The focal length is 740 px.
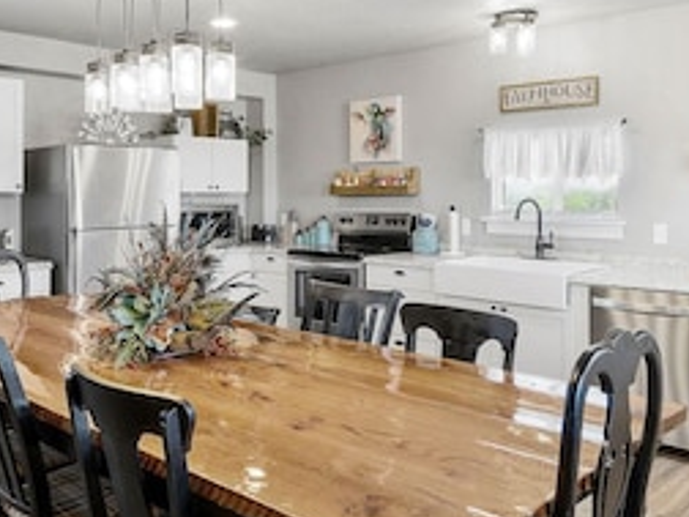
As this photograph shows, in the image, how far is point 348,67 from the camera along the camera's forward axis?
5.86 meters

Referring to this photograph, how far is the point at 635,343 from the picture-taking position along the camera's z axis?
55.4 inches

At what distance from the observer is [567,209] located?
15.6 feet

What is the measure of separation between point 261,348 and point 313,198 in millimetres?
3782

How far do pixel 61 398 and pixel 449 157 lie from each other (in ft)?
12.5

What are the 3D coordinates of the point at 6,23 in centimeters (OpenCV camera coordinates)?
(-214, -150, 443)

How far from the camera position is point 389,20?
14.5 feet

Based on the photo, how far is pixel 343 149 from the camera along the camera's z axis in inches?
236

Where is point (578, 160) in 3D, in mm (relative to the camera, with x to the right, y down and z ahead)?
(1462, -648, 4643)

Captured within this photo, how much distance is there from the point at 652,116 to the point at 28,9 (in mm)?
3709

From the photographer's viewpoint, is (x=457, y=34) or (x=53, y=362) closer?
(x=53, y=362)

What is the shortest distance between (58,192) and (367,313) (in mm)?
2797

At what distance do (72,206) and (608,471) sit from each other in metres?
4.03

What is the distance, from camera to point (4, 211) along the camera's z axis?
4.94 meters

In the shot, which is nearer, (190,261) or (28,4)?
(190,261)

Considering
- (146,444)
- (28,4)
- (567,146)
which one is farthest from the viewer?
(567,146)

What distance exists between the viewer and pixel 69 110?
17.3ft

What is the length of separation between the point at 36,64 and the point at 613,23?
3782 mm

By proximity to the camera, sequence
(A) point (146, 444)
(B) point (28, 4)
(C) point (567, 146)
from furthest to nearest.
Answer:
1. (C) point (567, 146)
2. (B) point (28, 4)
3. (A) point (146, 444)

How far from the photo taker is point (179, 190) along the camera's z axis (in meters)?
5.52

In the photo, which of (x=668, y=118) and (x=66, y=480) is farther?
(x=668, y=118)

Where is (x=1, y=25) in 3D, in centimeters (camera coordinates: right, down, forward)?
(-221, -151, 451)

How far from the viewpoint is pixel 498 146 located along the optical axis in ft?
16.4
